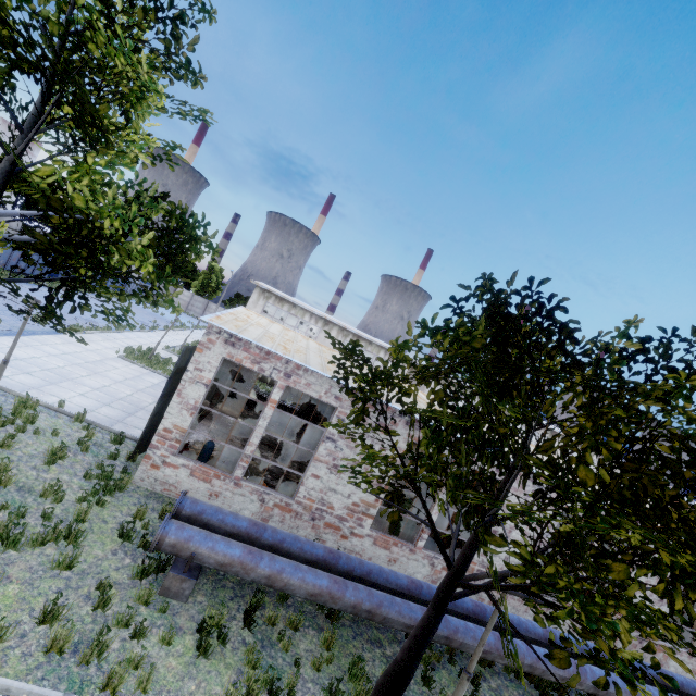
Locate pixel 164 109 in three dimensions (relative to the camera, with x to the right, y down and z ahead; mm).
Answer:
(-2939, -3829, 5582)

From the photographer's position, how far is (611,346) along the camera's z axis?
4160 mm

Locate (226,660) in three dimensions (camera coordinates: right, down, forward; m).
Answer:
(-2.17, 5.59, 6.23)

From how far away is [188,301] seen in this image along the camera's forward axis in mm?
61562

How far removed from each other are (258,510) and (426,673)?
18.7 feet

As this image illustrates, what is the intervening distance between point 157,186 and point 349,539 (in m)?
10.7

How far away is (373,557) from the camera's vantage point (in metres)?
11.1

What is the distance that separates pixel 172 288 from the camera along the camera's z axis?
60875 mm

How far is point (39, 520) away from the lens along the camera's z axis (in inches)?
285

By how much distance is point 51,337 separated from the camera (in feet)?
59.5

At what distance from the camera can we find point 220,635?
6492 mm

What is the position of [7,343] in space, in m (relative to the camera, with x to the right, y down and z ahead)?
(-14.65, -0.21, 14.95)

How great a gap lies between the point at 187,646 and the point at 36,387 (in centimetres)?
1111

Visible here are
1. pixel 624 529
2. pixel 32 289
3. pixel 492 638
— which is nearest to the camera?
pixel 624 529

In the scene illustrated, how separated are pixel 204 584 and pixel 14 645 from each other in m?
3.19

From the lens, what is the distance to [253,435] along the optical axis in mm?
10234

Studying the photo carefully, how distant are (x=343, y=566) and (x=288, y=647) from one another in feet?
6.63

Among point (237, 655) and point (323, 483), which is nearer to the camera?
point (237, 655)

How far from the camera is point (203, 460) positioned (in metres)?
10.7

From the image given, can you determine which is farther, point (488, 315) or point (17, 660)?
point (17, 660)

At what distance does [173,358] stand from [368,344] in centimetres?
1677

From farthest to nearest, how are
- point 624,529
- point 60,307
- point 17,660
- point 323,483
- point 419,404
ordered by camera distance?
point 419,404
point 323,483
point 60,307
point 17,660
point 624,529

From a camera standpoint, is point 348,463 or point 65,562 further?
point 348,463
